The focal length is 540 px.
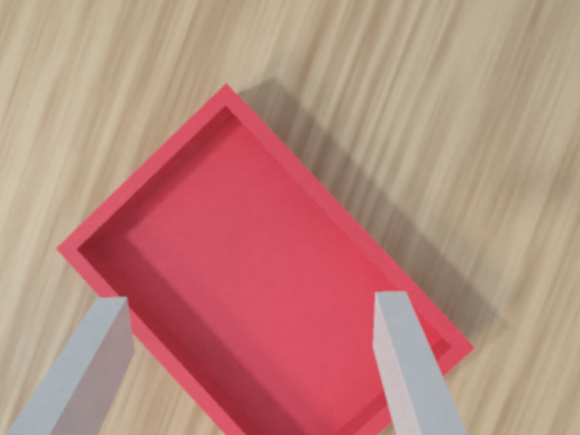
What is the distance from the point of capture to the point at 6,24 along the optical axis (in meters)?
0.289

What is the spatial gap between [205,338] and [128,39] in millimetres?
161

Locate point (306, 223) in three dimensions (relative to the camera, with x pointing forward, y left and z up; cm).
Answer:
(27.5, -0.8, -0.3)

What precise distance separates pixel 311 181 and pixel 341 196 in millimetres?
28

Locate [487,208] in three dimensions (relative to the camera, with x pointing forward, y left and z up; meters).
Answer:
(0.271, -0.099, 0.004)

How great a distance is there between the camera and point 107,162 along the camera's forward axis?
28.5 centimetres

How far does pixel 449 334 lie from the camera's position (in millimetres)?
249

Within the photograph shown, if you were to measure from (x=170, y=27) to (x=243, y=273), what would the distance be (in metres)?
0.133

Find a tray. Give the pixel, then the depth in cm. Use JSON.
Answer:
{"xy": [254, 292], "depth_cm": 27.6}

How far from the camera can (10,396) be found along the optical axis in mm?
288

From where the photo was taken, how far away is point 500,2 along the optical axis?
27.1 centimetres

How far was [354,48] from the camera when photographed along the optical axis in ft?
0.906

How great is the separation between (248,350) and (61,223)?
4.74 inches

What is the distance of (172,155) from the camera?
0.259 meters

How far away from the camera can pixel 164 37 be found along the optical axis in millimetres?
283
